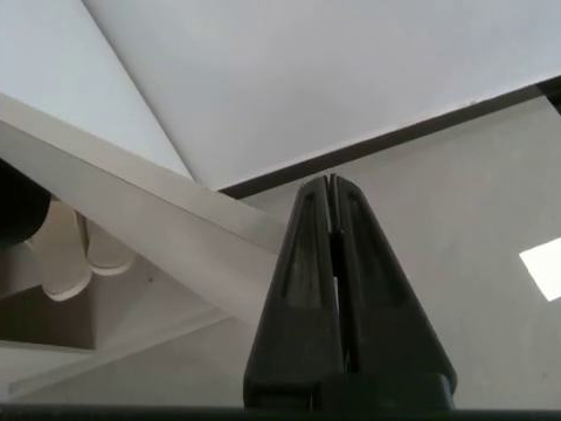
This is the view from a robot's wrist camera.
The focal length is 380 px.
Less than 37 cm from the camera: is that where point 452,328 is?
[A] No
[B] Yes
[A]
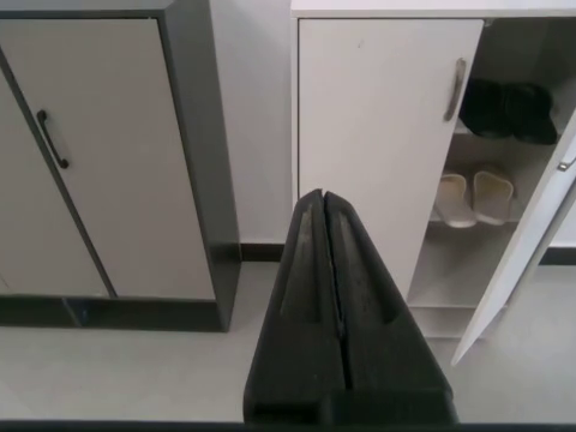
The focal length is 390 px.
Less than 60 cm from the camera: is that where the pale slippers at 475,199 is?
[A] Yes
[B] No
[B]
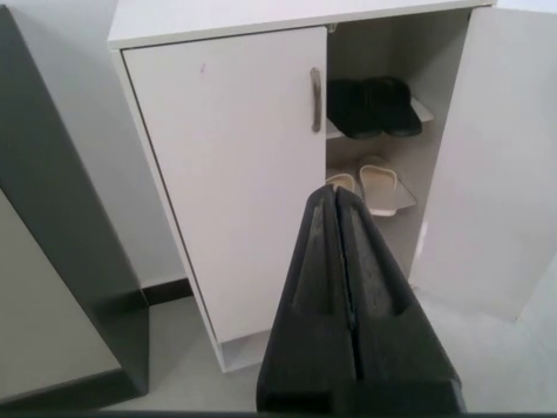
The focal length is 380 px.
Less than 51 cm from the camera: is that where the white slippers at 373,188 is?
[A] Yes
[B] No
[B]
